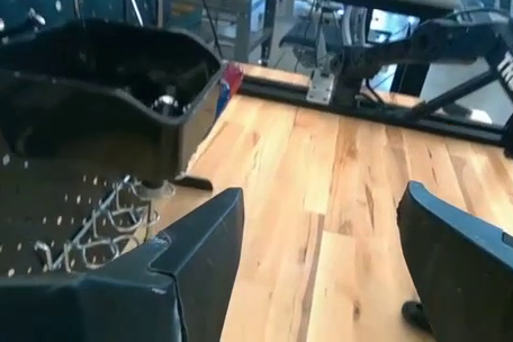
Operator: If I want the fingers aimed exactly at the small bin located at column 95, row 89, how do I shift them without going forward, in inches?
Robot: left 4.2 / up 0.8
